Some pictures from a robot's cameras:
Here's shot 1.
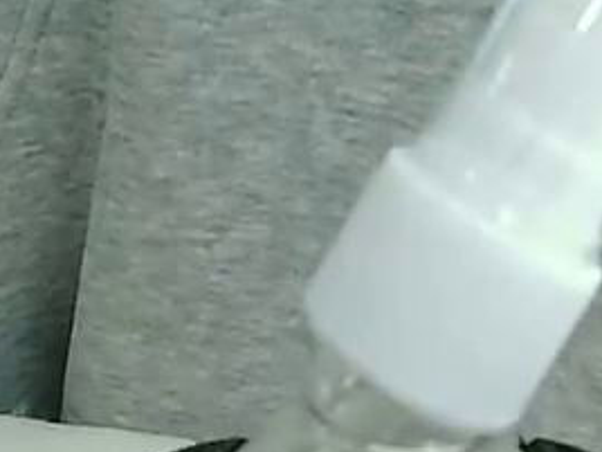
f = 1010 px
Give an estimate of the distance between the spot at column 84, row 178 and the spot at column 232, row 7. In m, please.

0.073 m

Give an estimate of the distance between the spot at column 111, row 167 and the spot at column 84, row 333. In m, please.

0.048 m

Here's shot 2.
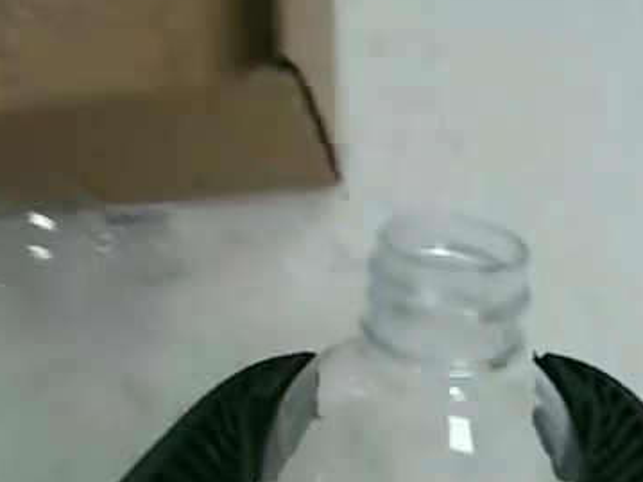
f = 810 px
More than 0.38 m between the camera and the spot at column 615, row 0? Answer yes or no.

No

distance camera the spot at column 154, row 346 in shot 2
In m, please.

0.220 m

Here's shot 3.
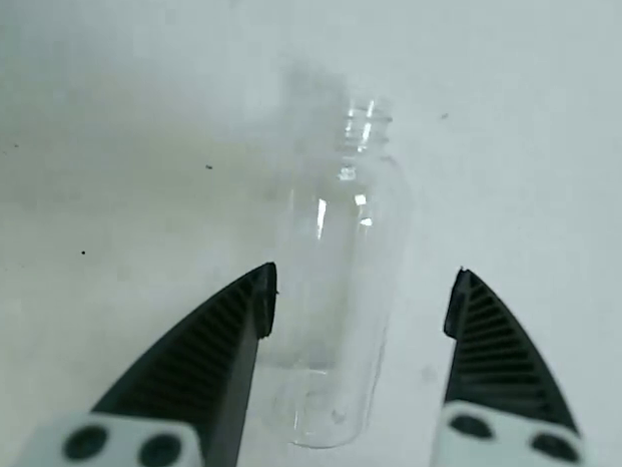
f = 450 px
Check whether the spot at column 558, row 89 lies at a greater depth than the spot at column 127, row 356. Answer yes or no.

No

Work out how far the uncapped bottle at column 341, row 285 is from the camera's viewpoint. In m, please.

0.164 m

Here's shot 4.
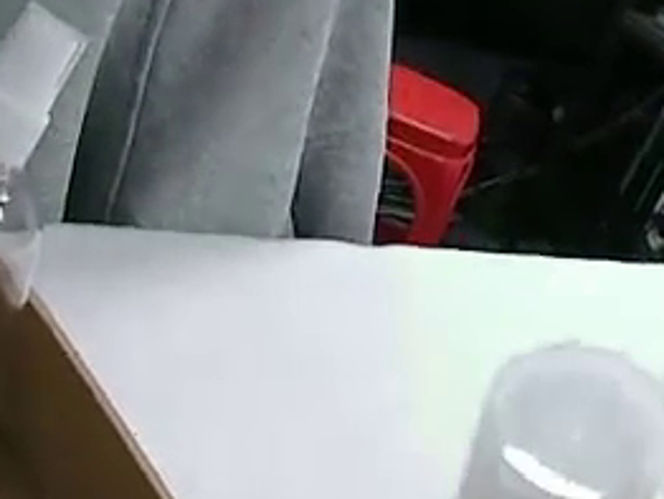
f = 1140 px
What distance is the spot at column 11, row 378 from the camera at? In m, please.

0.377 m

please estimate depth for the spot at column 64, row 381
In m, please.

0.352 m

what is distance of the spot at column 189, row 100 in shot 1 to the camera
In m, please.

0.246 m

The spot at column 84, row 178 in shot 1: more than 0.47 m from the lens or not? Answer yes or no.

No

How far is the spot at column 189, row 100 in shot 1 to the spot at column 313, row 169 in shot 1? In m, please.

0.034 m

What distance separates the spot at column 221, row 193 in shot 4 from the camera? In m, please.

0.545 m

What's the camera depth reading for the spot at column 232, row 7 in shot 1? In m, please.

0.234 m

